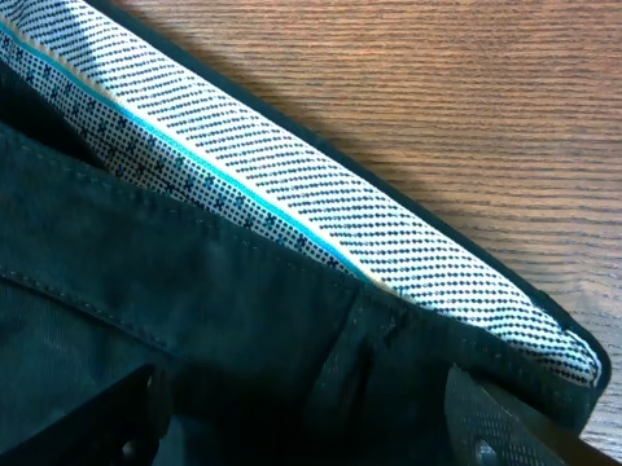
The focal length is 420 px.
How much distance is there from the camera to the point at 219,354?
12.3cm

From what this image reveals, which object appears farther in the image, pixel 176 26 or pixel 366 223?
pixel 176 26

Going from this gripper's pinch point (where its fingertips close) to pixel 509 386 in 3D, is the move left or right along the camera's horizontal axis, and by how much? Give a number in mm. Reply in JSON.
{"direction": "right", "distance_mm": 51}

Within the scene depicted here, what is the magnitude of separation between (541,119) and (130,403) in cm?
12.7

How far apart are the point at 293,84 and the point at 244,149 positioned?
27mm

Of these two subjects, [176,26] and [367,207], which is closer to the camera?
[367,207]

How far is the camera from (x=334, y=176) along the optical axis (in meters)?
0.116

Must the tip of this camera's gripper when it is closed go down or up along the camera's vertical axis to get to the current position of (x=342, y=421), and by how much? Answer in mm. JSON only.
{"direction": "down", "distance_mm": 18}

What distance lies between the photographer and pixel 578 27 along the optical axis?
121 millimetres

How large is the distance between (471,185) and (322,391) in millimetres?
74

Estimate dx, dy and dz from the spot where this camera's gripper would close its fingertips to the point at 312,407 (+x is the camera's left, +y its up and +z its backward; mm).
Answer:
(-1, -15, -24)

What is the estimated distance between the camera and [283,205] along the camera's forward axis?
121 mm

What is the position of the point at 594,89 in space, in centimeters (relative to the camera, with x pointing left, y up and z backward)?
(-8.2, 4.1, -12.1)

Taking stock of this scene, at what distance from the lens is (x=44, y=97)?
13.6cm

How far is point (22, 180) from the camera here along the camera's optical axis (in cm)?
13.1

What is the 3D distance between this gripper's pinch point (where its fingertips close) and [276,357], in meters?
0.027

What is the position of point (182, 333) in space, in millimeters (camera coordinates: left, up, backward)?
(38, -30, -125)

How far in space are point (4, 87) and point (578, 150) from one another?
0.601ft

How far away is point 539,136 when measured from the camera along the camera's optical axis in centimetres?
12.2

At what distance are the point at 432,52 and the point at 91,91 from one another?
10.6 cm

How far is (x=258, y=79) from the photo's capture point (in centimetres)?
13.2

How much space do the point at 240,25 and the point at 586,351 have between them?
0.438 feet

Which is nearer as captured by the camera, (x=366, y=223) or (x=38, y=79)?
(x=366, y=223)

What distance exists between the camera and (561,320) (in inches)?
4.05

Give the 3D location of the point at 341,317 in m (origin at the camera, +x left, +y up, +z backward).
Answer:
(-0.008, -0.024, -0.117)
